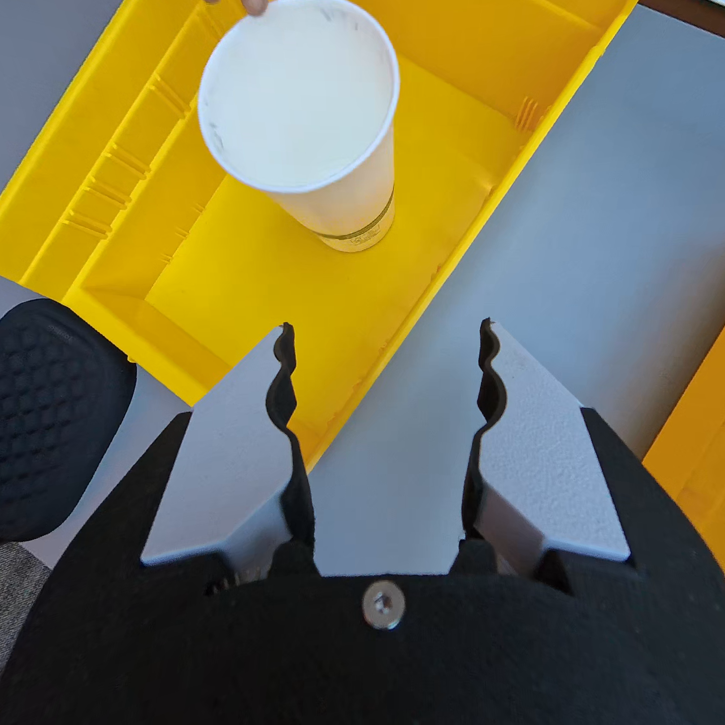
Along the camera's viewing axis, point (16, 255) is 0.218 metres out.
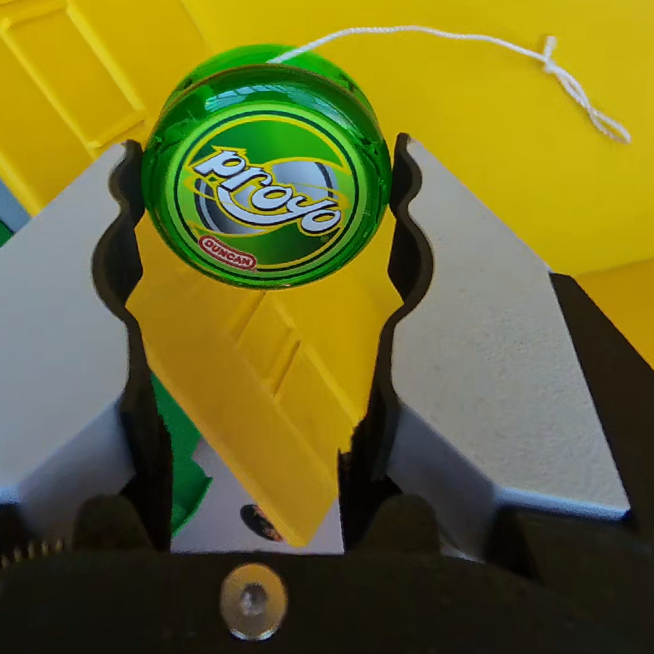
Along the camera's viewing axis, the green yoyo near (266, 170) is 0.119 metres out.
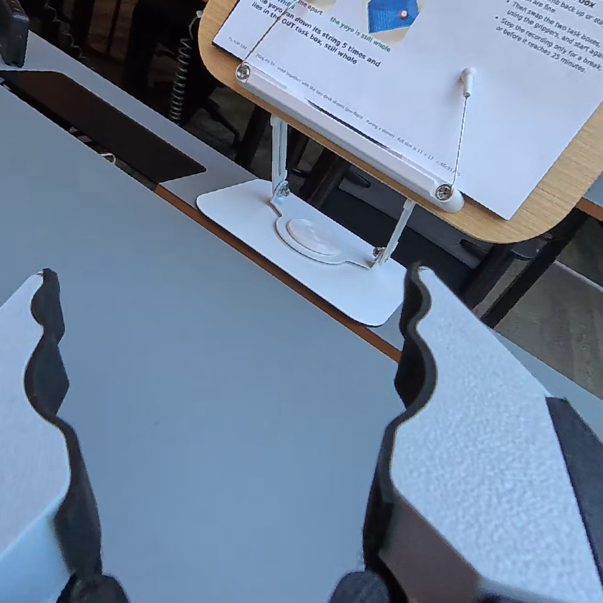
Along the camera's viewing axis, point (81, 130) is 0.532 metres out.
